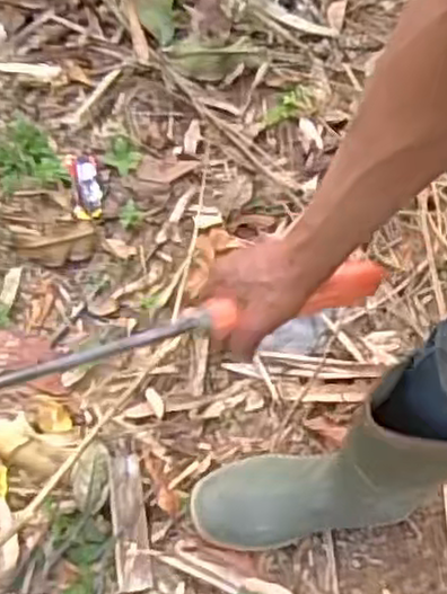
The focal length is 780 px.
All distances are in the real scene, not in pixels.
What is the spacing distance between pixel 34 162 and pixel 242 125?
32.0 cm

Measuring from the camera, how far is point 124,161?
45.17 inches

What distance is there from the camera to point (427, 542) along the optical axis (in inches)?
36.88

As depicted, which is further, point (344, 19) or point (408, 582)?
point (344, 19)

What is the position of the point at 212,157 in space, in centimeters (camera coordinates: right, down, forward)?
(-1.7, -21.1, 116.4)

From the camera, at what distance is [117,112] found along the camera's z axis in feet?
3.915

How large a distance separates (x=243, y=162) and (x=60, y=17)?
0.412 metres

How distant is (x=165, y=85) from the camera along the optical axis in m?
1.199

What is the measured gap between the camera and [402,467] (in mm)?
728

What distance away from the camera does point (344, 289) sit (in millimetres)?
620

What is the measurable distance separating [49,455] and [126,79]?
59.4cm

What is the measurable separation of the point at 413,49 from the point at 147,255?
28.57 inches

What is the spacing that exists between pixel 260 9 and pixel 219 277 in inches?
31.93

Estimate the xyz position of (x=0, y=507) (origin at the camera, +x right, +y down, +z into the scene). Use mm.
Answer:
(-262, 246, 909)

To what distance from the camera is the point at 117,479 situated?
0.931m

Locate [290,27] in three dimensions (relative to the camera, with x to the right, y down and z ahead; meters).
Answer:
(0.108, -0.440, 1.264)

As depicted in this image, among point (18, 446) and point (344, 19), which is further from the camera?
point (344, 19)

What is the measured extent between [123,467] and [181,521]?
0.299 ft

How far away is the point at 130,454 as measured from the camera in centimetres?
94.8

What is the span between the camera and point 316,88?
3.957ft
